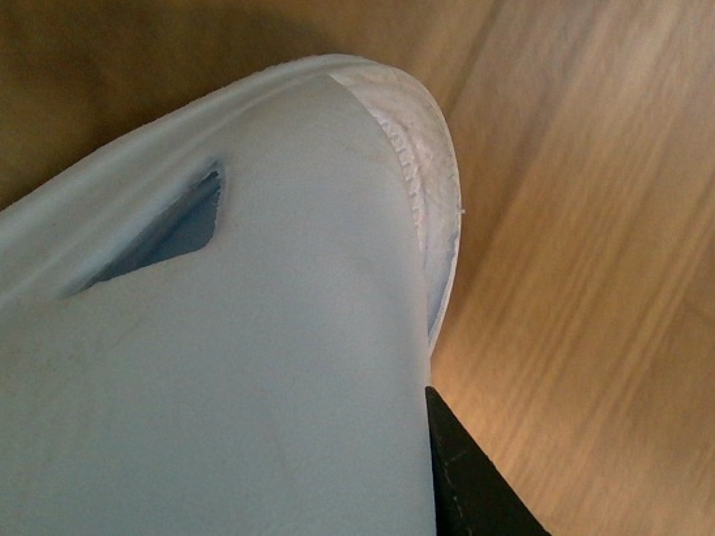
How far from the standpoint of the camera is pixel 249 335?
6.7 cm

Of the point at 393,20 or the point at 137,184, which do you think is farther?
the point at 393,20

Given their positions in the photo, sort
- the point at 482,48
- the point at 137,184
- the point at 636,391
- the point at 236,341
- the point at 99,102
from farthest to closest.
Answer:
1. the point at 636,391
2. the point at 482,48
3. the point at 99,102
4. the point at 137,184
5. the point at 236,341

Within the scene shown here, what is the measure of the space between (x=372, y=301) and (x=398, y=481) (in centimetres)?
2.6

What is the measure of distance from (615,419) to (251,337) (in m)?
0.183

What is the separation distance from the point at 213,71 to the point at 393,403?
90 millimetres

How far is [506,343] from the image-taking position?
0.570ft

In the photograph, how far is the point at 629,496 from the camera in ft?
0.690

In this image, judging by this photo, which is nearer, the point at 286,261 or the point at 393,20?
the point at 286,261

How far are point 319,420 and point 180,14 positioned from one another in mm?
100

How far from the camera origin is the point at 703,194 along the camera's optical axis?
0.655ft

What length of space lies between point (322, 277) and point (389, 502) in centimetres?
3.2

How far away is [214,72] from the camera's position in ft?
0.403

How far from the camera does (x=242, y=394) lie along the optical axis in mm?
63

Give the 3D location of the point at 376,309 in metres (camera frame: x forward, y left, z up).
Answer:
(0.080, -0.003, -0.006)

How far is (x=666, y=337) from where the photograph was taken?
20.4cm

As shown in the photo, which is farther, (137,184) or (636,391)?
(636,391)

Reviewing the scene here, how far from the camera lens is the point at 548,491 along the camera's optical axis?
0.192 m

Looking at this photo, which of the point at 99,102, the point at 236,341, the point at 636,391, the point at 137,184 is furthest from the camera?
the point at 636,391

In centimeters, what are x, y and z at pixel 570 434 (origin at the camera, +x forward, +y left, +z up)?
(19.2, -8.0, -6.3)

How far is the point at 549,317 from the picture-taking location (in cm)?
18.0

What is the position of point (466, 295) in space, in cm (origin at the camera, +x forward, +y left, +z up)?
(16.1, -3.4, -0.9)

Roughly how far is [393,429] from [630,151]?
156mm
